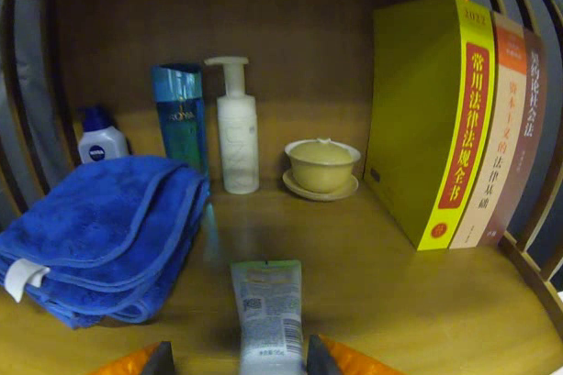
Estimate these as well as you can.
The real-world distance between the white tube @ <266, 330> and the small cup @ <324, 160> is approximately 0.214m.
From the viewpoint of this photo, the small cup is 0.297m away.
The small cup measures 0.066m across.
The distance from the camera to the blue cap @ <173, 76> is 0.255m.
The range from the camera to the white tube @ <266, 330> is 0.160m.
